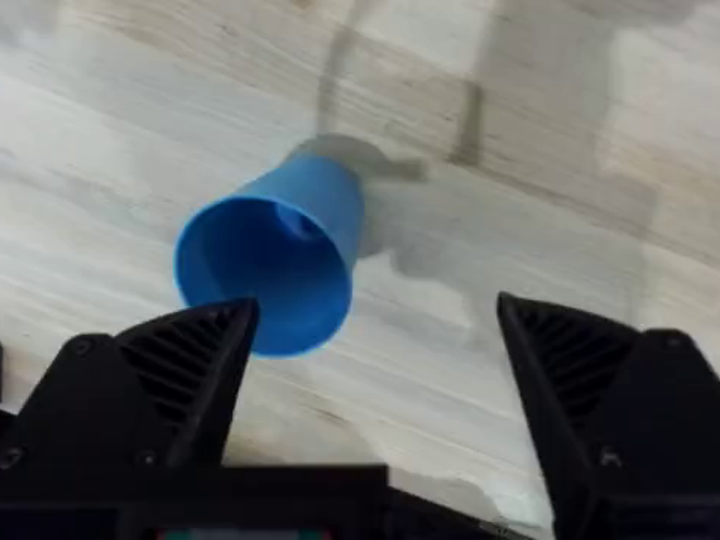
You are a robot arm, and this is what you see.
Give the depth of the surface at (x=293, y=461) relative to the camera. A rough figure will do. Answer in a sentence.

The surface at (x=293, y=461) appears at a camera distance of 16 in.

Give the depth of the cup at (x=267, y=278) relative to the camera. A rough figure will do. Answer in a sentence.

The cup at (x=267, y=278) appears at a camera distance of 11 in.

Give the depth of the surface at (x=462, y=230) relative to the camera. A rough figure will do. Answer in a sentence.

The surface at (x=462, y=230) appears at a camera distance of 12 in.

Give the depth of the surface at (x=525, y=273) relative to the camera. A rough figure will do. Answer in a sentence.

The surface at (x=525, y=273) appears at a camera distance of 13 in.

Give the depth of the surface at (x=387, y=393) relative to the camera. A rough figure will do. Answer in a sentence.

The surface at (x=387, y=393) appears at a camera distance of 15 in.

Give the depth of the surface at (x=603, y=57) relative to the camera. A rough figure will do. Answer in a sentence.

The surface at (x=603, y=57) appears at a camera distance of 10 in.

